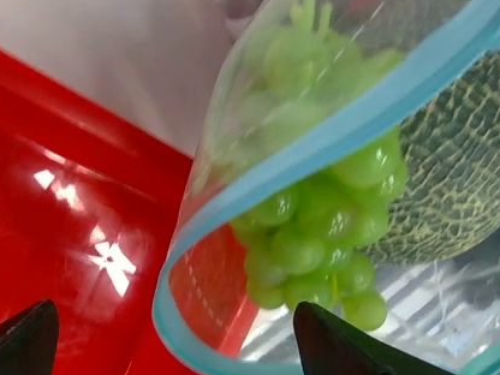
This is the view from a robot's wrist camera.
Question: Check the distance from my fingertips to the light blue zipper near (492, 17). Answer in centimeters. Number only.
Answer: 10.7

